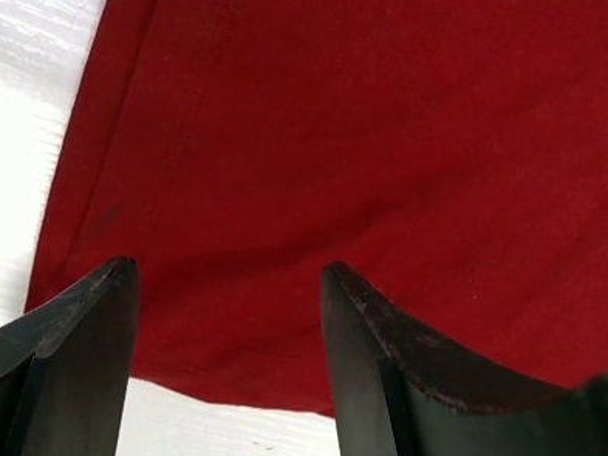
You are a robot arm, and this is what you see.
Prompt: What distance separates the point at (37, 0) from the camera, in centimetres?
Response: 17.7

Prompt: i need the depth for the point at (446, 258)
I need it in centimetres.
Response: 25.2

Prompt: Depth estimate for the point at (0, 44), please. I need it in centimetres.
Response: 18.0

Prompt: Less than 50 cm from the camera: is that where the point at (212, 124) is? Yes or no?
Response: Yes

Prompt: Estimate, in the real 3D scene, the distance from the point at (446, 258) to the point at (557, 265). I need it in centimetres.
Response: 5.1

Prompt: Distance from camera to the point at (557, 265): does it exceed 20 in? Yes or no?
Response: No

